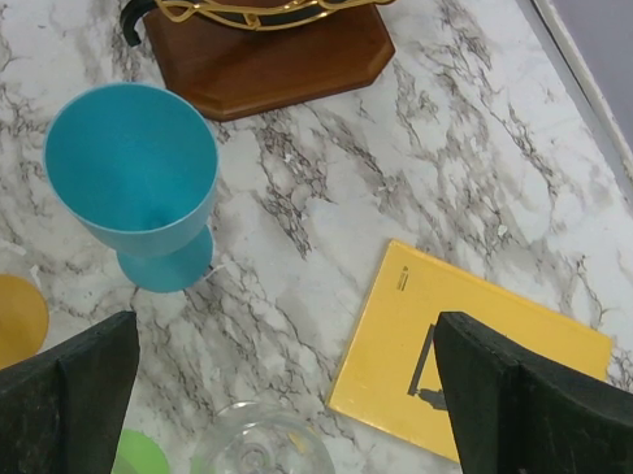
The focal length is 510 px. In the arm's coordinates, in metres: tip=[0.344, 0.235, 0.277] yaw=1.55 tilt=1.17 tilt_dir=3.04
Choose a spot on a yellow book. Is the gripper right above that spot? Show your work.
Yellow book: at (387, 386)
Going straight down, the gripper lands at: (236, 376)
Gap right in the picture: about 0.116 m
Gap up in the picture: about -0.010 m
Picture right, in the arm's axes = (cos(yaw), sin(yaw)) = (cos(1.55), sin(1.55)) = (0.021, 1.000)
Picture up, in the arm's axes = (-sin(yaw), cos(yaw)) = (-1.000, 0.021)
Move = gap right * picture right + gap up * picture up = 0.116 * (0.021, 1.000) + (-0.010) * (-1.000, 0.021) = (0.012, 0.116) m
Target = tip + move = (0.344, 0.235) + (0.012, 0.116) = (0.356, 0.351) m
Distance to move = sqrt(0.012^2 + 0.116^2) = 0.117 m
Lined up (within 0.02 m)? 0.117 >= 0.02, so no
